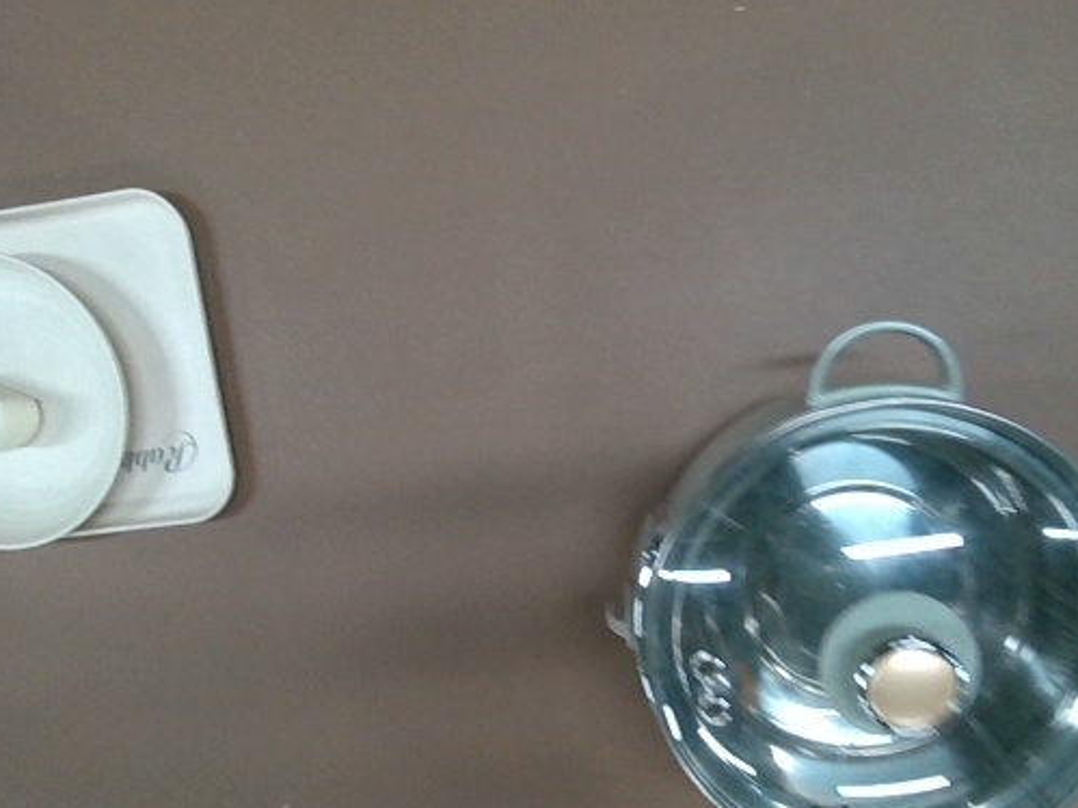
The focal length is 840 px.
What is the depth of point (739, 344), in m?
0.521
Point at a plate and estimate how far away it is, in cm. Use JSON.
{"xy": [1, 320], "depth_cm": 56.7}
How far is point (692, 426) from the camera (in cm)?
53.2
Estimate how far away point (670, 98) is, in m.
0.502
